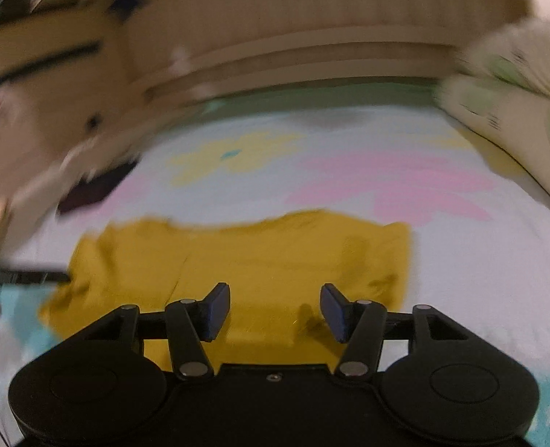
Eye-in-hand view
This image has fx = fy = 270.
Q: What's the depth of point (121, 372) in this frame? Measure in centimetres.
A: 4.9 centimetres
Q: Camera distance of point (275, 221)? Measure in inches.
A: 13.0 inches
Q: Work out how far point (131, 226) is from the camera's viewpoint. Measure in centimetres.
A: 40.9 centimetres
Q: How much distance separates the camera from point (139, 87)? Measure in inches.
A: 37.9 inches
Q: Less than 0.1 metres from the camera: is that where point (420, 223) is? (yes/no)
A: no
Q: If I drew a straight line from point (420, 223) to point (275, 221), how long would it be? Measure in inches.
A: 6.8 inches
